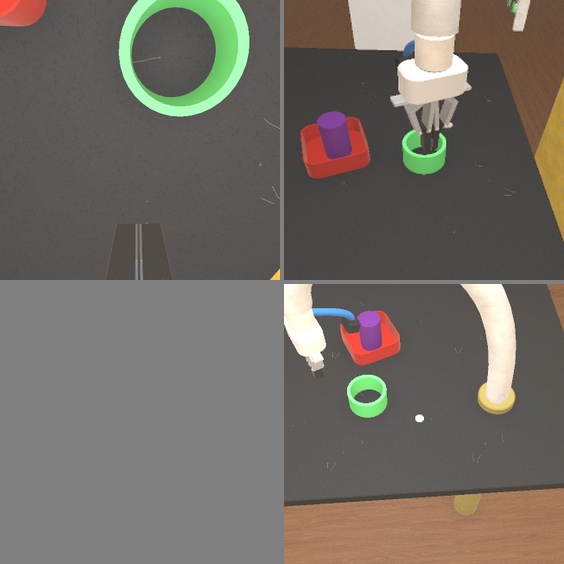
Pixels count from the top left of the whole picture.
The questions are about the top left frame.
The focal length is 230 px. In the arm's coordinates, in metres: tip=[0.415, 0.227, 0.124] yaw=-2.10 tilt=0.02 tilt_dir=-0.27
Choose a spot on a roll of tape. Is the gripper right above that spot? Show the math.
Roll of tape: at (224, 64)
Going straight down, the gripper lands at: (137, 149)
Offset right in the image ≈ 0.070 m
Offset up in the image ≈ 0.083 m
Image right, in the arm's axes = (cos(yaw), sin(yaw)) = (cos(-2.10), sin(-2.10)) = (-0.505, -0.863)
Image up, in the arm's axes = (-sin(yaw), cos(yaw)) = (0.863, -0.505)
Move = offset right × image right + offset up × image up = 0.070 × (-0.505, -0.863) + 0.083 × (0.863, -0.505) = (0.036, -0.102) m
Target = tip + move = (0.415, 0.227) + (0.036, -0.102) = (0.451, 0.125) m
Distance to move = √(0.036² + (-0.102)²) = 0.108 m
Lined up (within 0.02 m)? 0.108 ≥ 0.02, so no
